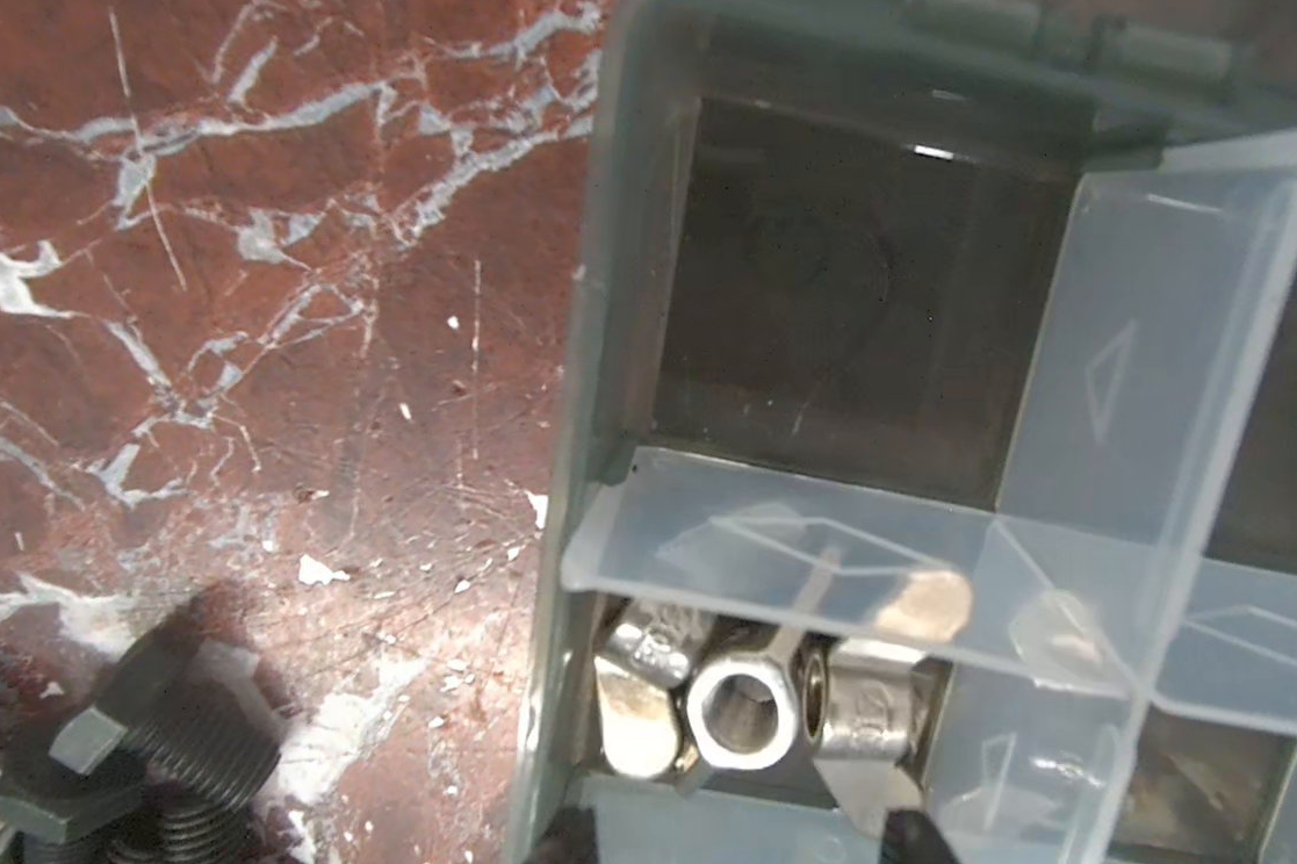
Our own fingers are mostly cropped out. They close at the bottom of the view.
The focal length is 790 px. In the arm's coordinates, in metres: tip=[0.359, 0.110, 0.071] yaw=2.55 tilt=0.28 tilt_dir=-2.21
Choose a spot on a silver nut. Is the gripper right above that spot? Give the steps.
Silver nut: at (740, 717)
Spot straight below the gripper: (735, 679)
Gap right in the image: about 0.002 m
Gap up in the image: about -0.008 m
Image right, in the arm's axes = (cos(yaw), sin(yaw)) = (cos(2.55), sin(2.55)) = (-0.830, 0.558)
Image up, in the arm's axes = (-sin(yaw), cos(yaw)) = (-0.558, -0.830)
Move = gap right * image right + gap up * image up = 0.002 * (-0.830, 0.558) + (-0.008) * (-0.558, -0.830) = (0.003, 0.008) m
New position = tip + move = (0.359, 0.110) + (0.003, 0.008) = (0.362, 0.118) m
Length of the move = sqrt(0.003^2 + 0.008^2) = 0.009 m
Lined up (within 0.02 m)? 0.009 < 0.02, so yes
